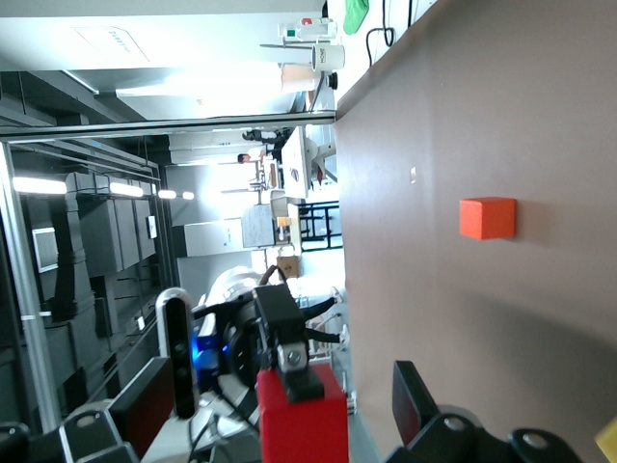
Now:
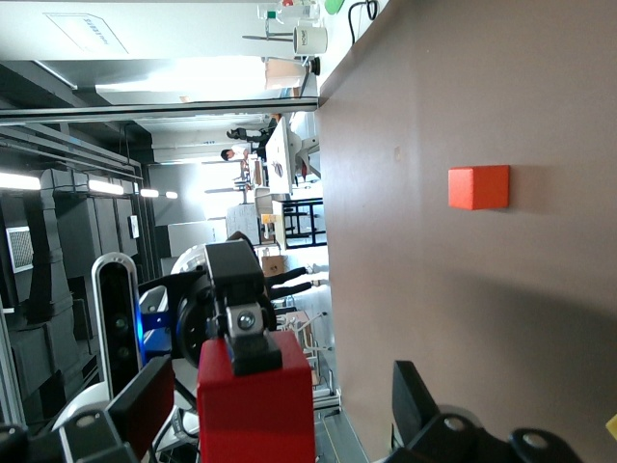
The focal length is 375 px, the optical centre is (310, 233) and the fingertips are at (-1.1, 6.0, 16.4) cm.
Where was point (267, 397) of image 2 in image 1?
[313, 420]
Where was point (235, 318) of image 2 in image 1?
[286, 356]
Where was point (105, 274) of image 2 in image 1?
[170, 308]
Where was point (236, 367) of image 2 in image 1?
[289, 396]
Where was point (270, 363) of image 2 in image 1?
[315, 394]
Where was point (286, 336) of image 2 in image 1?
[324, 368]
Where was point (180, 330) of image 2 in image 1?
[230, 353]
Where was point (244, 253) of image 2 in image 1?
[288, 297]
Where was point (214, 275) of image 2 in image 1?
[267, 318]
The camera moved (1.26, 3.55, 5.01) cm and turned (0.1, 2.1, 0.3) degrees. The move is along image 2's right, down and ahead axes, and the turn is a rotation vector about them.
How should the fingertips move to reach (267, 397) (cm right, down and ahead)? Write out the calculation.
Same point in image 1: (313, 420)
Lens distortion: small
Without the rotation = (313, 420) rotated by (-0.1, -2.1, -0.3) degrees = (300, 421)
Shift in x = 300 − 267 = 33 px
Pixels from centre = 300 − 310 = -10 px
Depth = (focal length × move right − pixels from centre × move ahead) ÷ shift = (375 × 1.26 − (-10) × 5.01) ÷ 33 = (472.5 − (-50.1)) ÷ 33 = 522.6 ÷ 33 = 15.8 cm
Right of the camera = (x − centre x) × depth ÷ focal length = (267 − 310) × 15.8 ÷ 375 = -1.8 cm
Down from the camera = (y − centre y) × depth ÷ focal length = (397 − 233) × 15.8 ÷ 375 = 6.9 cm
From the fingertips = (right, down, depth) − fingertips = (-1.8, 6.9, 15.8) − (-1.1, 6.0, 16.4) = (-0.7, 0.9, -0.6) cm
Between the fingers? yes
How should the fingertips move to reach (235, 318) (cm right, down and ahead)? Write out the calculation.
Same point in image 1: (286, 356)
Lens distortion: small
Without the rotation = (286, 356) rotated by (-0.1, -2.1, -0.3) degrees = (273, 357)
Shift in y = 357 − 318 = 39 px
Pixels from centre = 357 − 233 = 124 px
Depth = (focal length × move down − pixels from centre × move ahead) ÷ shift = (375 × 3.55 − 124 × 5.01) ÷ 39 = (1331.25 − 621.24) ÷ 39 = 710.01 ÷ 39 = 18.2 cm
Right of the camera = (x − centre x) × depth ÷ focal length = (235 − 310) × 18.2 ÷ 375 = -3.6 cm
Down from the camera = (y − centre y) × depth ÷ focal length = (318 − 233) × 18.2 ÷ 375 = 4.1 cm
From the fingertips = (right, down, depth) − fingertips = (-3.6, 4.1, 18.2) − (-1.1, 6.0, 16.4) = (-2.5, -1.9, 1.8) cm
Between the fingers? no
